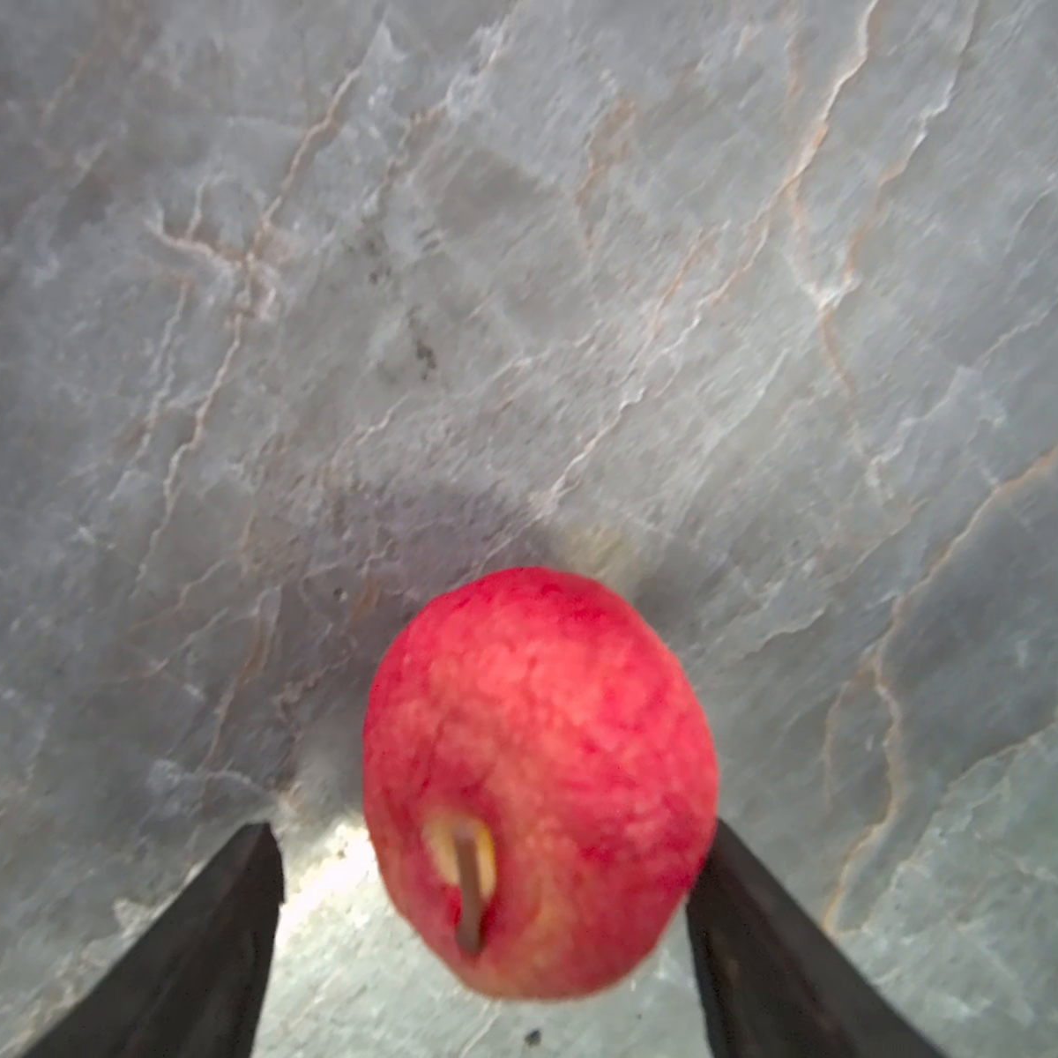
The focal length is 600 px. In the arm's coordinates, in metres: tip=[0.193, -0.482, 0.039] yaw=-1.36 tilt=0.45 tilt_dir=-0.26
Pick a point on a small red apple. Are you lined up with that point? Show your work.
Small red apple: at (537, 778)
Spot straight below the gripper: (459, 865)
Offset right in the image ≈ 0.005 m
Offset up in the image ≈ 0.023 m
Image right, in the arm's axes = (cos(yaw), sin(yaw)) = (cos(-1.36), sin(-1.36)) = (0.209, -0.978)
Image up, in the arm's axes = (-sin(yaw), cos(yaw)) = (0.978, 0.209)
Move = offset right × image right + offset up × image up = 0.005 × (0.209, -0.978) + 0.023 × (0.978, 0.209) = (0.024, 0.000) m
New position = tip + move = (0.193, -0.482) + (0.024, 0.000) = (0.217, -0.482) m
Length of the move = √(0.024² + 0.000²) = 0.024 m
Lined up (within 0.02 m)? 0.024 ≥ 0.02, so no
